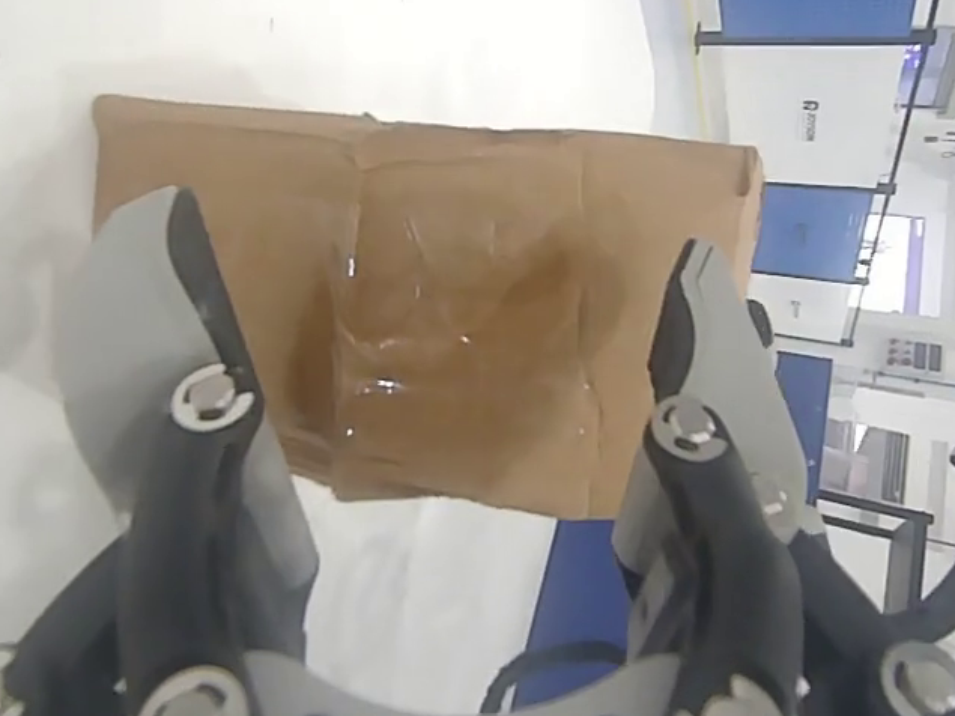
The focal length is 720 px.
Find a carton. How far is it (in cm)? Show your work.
Pixel: (456, 167)
Edges: (402, 498), (429, 126)
Size in pixels = √((429 - 402)² + (498 - 126)²) = 373 px
Actual size ≈ 7.8 cm
Distance = focal length × actual size / size in pixels = 720 × 7.8 / 373 = 15.1 cm
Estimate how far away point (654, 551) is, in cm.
8.6
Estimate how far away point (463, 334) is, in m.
0.148
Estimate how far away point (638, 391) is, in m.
0.147
